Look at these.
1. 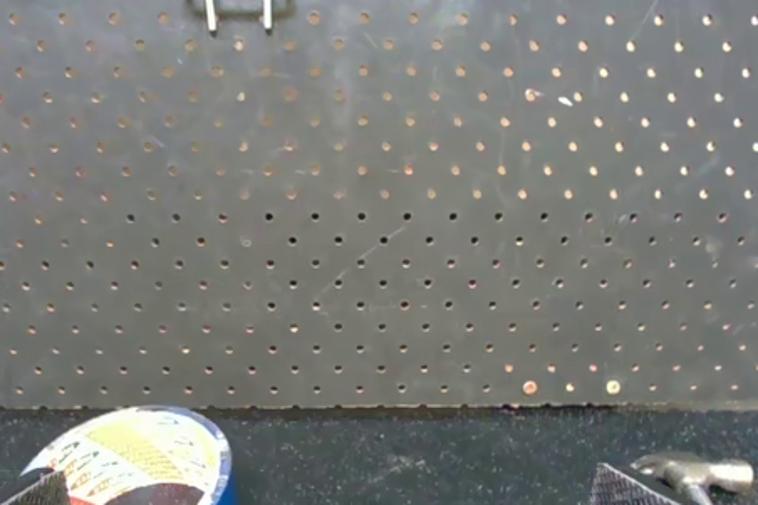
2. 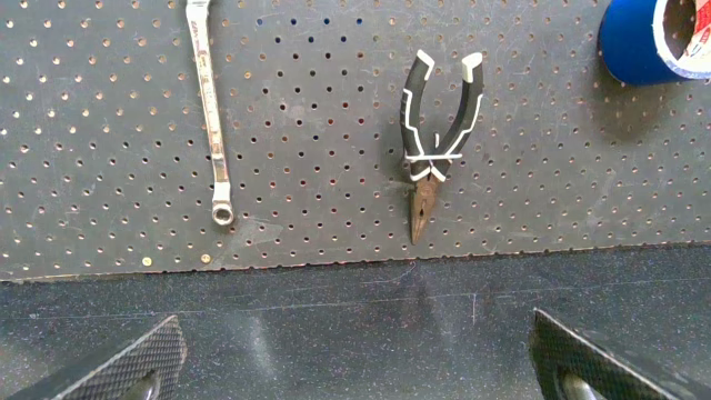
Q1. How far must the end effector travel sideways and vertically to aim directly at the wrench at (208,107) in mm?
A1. left by 123, up by 14

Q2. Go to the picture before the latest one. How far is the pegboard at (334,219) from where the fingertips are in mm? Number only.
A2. 220

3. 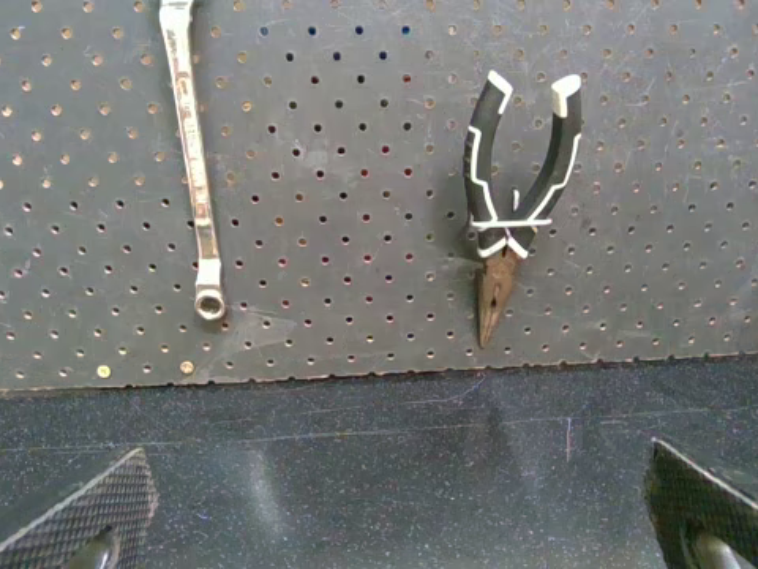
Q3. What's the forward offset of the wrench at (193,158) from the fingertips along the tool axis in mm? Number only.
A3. 207

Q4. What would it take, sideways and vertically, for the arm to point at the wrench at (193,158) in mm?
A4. left by 121, up by 11

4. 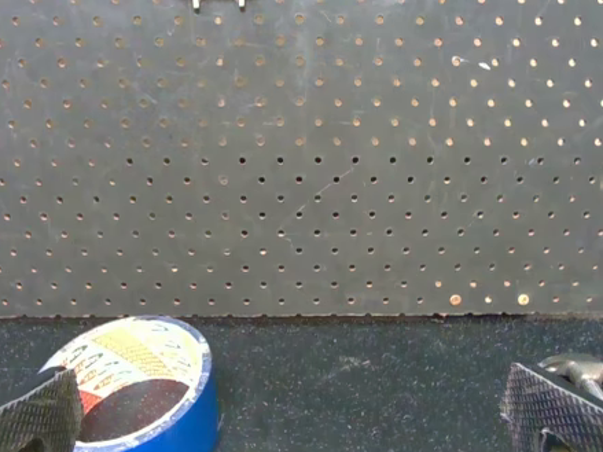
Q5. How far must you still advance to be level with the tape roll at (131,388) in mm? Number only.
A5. 121

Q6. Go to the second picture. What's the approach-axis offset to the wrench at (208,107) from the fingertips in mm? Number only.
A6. 207

